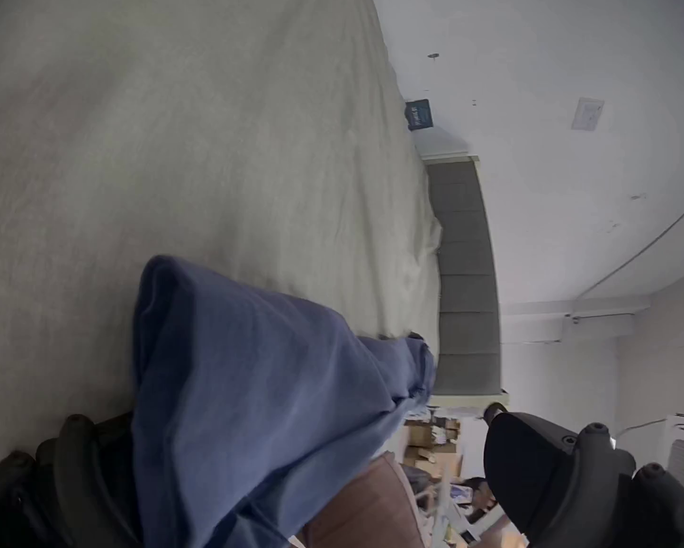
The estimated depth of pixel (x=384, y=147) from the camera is 45.2 cm.
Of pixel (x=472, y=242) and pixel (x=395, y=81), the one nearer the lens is pixel (x=395, y=81).
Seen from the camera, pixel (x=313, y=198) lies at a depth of 20.0 cm.
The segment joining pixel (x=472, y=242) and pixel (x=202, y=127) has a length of 116.5 cm.
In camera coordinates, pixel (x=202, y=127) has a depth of 9.9 cm.
